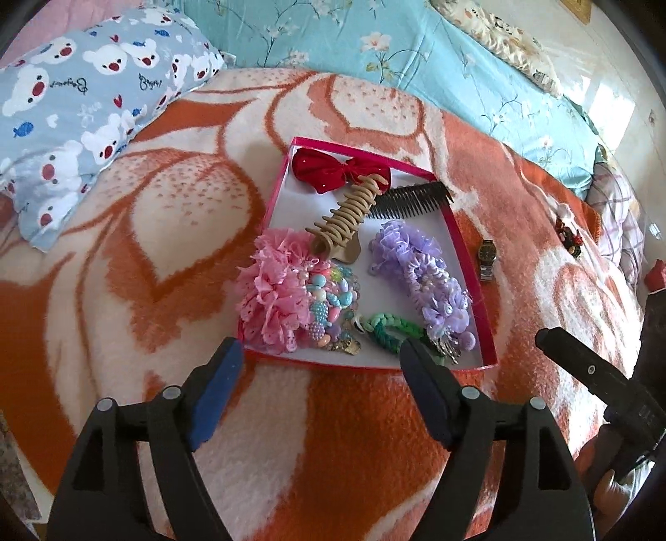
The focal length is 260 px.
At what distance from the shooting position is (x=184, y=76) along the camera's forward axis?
32.7 cm

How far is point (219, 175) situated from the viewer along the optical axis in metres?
0.282

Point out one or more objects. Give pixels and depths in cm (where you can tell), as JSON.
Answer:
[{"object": "floral turquoise quilt", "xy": [374, 54], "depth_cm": 40.4}, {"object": "red-rimmed box", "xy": [464, 262], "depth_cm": 25.1}, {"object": "black comb", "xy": [412, 201], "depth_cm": 30.7}, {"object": "green braid", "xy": [391, 328], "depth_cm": 19.7}, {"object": "red bow", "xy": [333, 172], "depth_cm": 29.8}, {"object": "bear-print pillow", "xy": [83, 108]}]

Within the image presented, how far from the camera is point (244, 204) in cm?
25.9

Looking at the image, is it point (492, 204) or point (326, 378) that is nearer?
point (326, 378)

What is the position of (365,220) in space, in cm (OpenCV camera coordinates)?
(5.1, -5.8, 28.0)

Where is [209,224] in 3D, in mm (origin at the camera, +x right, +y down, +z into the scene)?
(-109, -46, 233)

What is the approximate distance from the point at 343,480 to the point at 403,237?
8.37 inches

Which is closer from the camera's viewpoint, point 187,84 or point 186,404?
point 186,404

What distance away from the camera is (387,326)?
196 mm

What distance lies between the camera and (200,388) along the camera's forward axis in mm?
75

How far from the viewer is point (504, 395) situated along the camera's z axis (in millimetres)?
182

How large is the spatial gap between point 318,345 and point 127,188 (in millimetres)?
289

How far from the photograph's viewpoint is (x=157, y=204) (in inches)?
9.18

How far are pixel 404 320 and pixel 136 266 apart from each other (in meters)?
0.235

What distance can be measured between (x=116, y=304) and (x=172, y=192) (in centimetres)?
14.7

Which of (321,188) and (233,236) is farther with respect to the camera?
(321,188)

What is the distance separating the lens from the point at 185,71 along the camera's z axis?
32.2 cm
